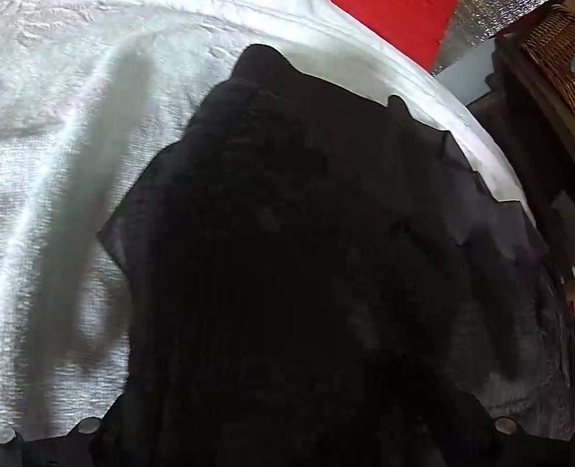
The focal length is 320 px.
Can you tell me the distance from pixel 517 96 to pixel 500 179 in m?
0.65

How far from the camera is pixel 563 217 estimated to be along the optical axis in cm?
74.4

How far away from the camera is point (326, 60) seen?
0.29 meters

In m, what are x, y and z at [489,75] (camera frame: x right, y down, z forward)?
(0.730, -0.615, 0.911)

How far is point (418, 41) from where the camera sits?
62.7 cm

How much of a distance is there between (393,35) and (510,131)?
67.8 centimetres

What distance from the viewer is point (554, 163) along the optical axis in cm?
76.8

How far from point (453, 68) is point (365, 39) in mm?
767

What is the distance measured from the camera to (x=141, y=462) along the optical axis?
58 millimetres

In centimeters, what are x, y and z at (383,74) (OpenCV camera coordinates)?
(11.7, -20.3, 35.7)

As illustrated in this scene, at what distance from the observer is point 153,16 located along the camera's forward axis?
18.8 centimetres

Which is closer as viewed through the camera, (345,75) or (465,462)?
(465,462)

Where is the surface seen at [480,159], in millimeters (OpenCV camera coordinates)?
(308, -129, 444)

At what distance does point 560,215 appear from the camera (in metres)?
0.76

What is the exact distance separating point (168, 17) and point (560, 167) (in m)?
1.11

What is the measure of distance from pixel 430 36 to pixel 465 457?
86.2 cm

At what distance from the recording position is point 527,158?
86.9 cm

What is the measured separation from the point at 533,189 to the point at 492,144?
1.088 feet

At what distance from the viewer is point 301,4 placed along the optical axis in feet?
1.16
